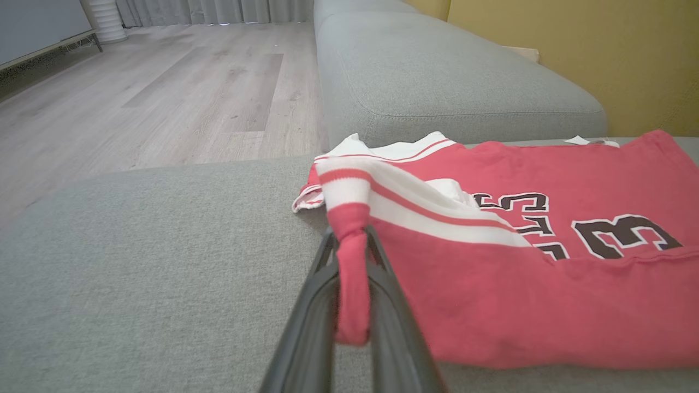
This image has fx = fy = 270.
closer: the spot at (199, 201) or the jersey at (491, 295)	the jersey at (491, 295)
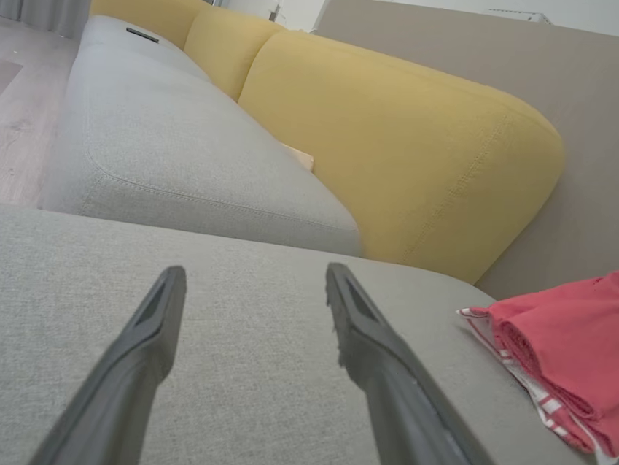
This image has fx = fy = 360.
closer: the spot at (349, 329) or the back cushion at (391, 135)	the spot at (349, 329)
